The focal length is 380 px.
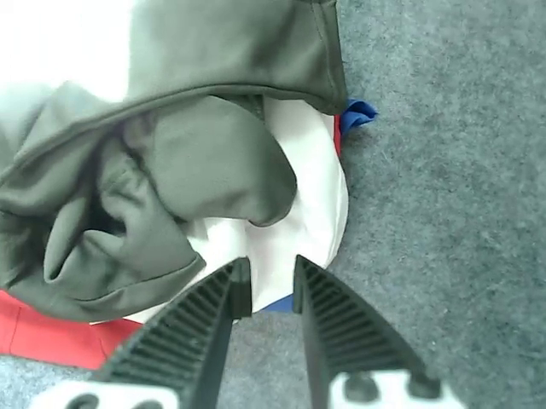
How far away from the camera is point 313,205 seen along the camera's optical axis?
0.205m

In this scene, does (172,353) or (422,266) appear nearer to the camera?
(172,353)

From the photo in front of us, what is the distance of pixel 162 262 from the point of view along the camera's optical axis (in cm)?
17.0

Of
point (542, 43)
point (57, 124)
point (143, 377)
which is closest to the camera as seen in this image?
point (143, 377)

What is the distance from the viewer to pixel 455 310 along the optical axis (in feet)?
0.891

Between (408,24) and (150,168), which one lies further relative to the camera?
(408,24)

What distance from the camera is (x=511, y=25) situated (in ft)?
0.872

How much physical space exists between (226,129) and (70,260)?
8.8 centimetres

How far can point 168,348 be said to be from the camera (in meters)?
0.088

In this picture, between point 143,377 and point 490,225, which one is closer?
point 143,377

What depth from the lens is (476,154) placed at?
0.269m

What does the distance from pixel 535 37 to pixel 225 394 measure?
0.333 meters

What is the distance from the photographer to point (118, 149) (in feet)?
0.563

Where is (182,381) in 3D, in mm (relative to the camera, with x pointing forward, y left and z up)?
(78, 18, -36)

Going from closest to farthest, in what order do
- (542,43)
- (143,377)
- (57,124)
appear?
(143,377) → (57,124) → (542,43)

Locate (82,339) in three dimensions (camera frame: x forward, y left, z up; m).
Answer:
(0.268, 0.131, -0.093)

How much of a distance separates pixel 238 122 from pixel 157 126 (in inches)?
1.36

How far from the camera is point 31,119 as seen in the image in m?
0.159

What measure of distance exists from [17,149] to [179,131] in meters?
0.066

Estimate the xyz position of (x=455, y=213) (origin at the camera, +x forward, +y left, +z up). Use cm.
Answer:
(27.0, -12.9, -0.6)

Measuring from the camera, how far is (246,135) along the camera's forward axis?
6.39 inches

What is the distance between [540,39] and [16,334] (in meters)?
0.424

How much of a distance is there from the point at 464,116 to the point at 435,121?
0.068ft
